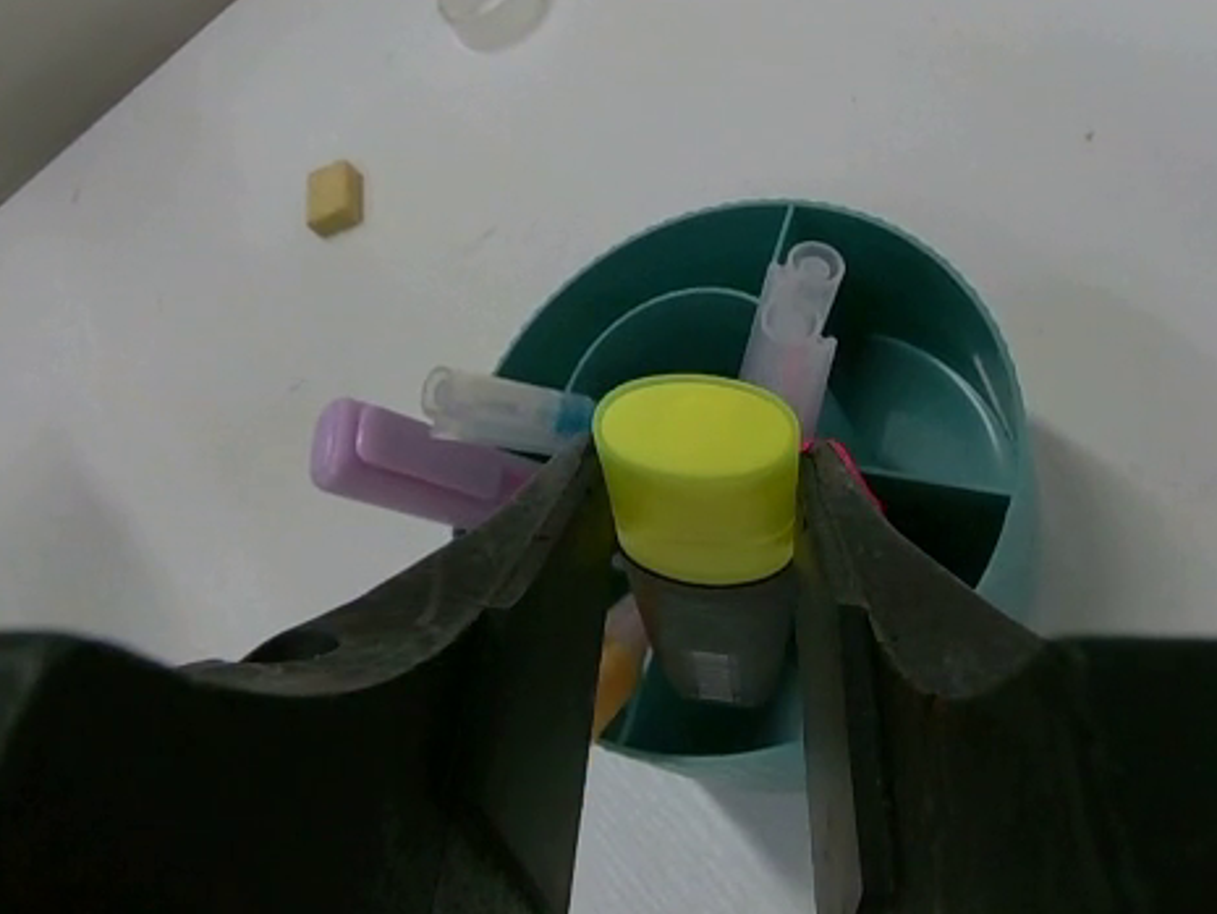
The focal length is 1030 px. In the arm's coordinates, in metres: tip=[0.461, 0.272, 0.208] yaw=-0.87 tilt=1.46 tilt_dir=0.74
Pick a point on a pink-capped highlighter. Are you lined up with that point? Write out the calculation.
Pink-capped highlighter: at (380, 457)
Where the gripper would land, going straight down: (702, 462)
Offset right in the picture: about -0.098 m
Offset up in the picture: about 0.039 m
Picture right, in the arm's axes = (cos(yaw), sin(yaw)) = (cos(-0.87), sin(-0.87)) = (0.645, -0.764)
Picture up, in the arm's axes = (-sin(yaw), cos(yaw)) = (0.764, 0.645)
Move = offset right * picture right + offset up * picture up = -0.098 * (0.645, -0.764) + 0.039 * (0.764, 0.645) = (-0.033, 0.100) m
Goal = tip + move = (0.461, 0.272) + (-0.033, 0.100) = (0.428, 0.372) m
Length of the move = sqrt((-0.033)^2 + 0.100^2) = 0.105 m
Lined up (within 0.02 m)? 0.105 >= 0.02, so no
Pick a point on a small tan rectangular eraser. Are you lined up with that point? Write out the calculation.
Small tan rectangular eraser: at (333, 187)
Where the gripper would land, going straight down: (702, 462)
Offset right in the picture: about -0.252 m
Offset up in the picture: about 0.257 m
Picture right, in the arm's axes = (cos(yaw), sin(yaw)) = (cos(-0.87), sin(-0.87)) = (0.645, -0.764)
Picture up, in the arm's axes = (-sin(yaw), cos(yaw)) = (0.764, 0.645)
Move = offset right * picture right + offset up * picture up = -0.252 * (0.645, -0.764) + 0.257 * (0.764, 0.645) = (0.034, 0.358) m
Goal = tip + move = (0.461, 0.272) + (0.034, 0.358) = (0.495, 0.630) m
Length of the move = sqrt(0.034^2 + 0.358^2) = 0.360 m
Lined up (within 0.02 m)? 0.360 >= 0.02, so no
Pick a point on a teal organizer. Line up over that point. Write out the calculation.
Teal organizer: at (925, 396)
Where the gripper would land, going straight down: (702, 462)
Offset right in the picture: about 0.015 m
Offset up in the picture: about 0.094 m
Picture right, in the arm's axes = (cos(yaw), sin(yaw)) = (cos(-0.87), sin(-0.87)) = (0.645, -0.764)
Picture up, in the arm's axes = (-sin(yaw), cos(yaw)) = (0.764, 0.645)
Move = offset right * picture right + offset up * picture up = 0.015 * (0.645, -0.764) + 0.094 * (0.764, 0.645) = (0.081, 0.049) m
Goal = tip + move = (0.461, 0.272) + (0.081, 0.049) = (0.542, 0.321) m
Length of the move = sqrt(0.081^2 + 0.049^2) = 0.095 m
Lined up already (within 0.02 m)? 0.095 >= 0.02, so no
